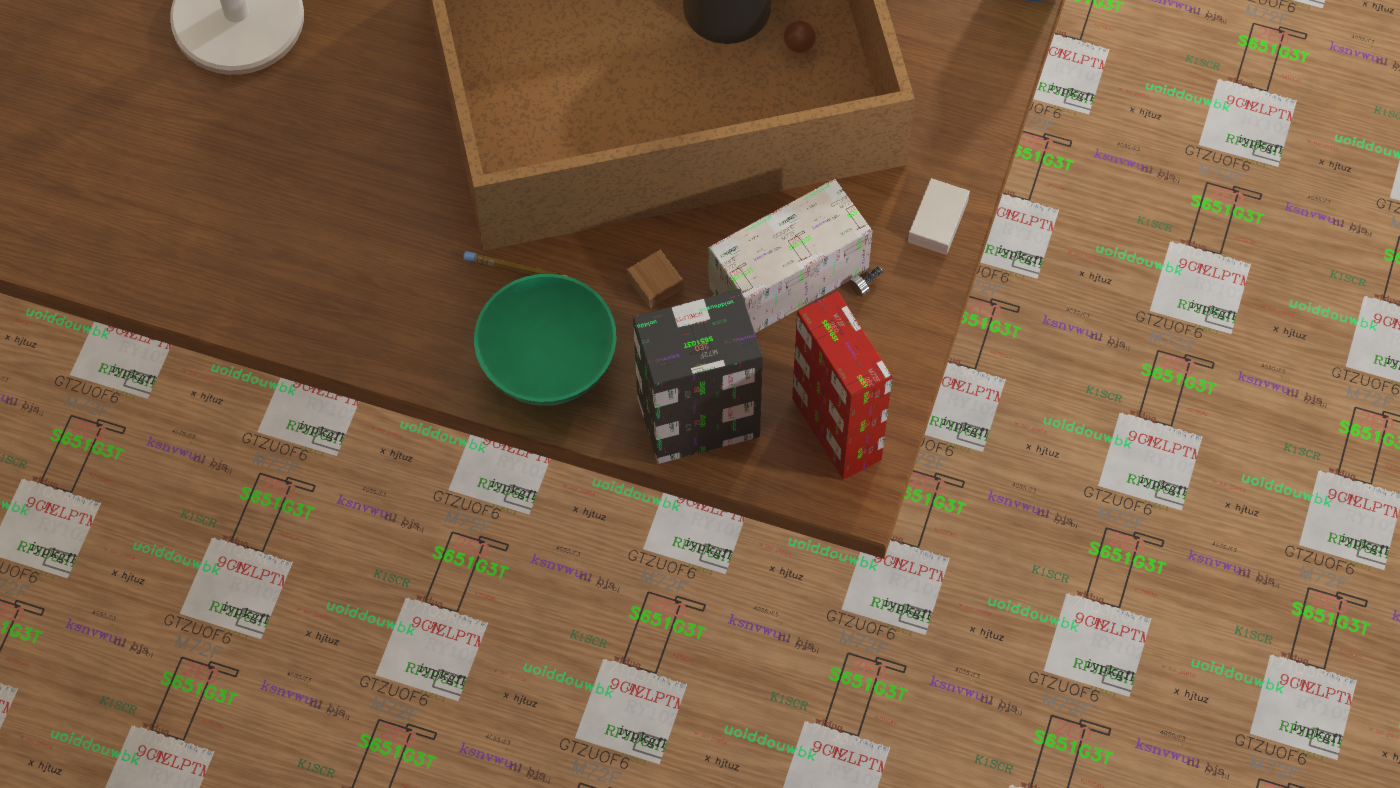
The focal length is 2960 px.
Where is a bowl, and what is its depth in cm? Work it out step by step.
Pixel: (545, 339)
Edges: (474, 340), (615, 340)
Size in the image = 615 - 474 = 141 px
Actual size ≈ 12.5 cm
Distance = focal length * actual size / size in the image = 2960 * 12.5 / 141 = 262.4 cm
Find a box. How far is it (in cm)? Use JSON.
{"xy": [840, 385], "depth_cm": 246.6}
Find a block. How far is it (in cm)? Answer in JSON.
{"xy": [655, 279], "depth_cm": 267.3}
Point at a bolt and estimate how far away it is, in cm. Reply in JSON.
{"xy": [863, 282], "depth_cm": 267.2}
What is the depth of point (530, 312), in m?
2.665
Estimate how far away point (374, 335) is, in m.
2.673
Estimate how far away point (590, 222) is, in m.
2.706
